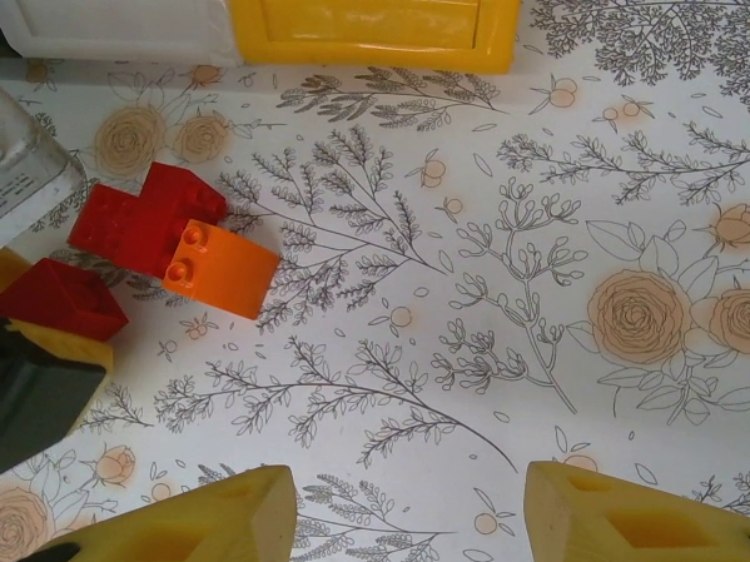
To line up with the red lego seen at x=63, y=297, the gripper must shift left.
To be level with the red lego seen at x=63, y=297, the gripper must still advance one hundred seventeen millimetres.
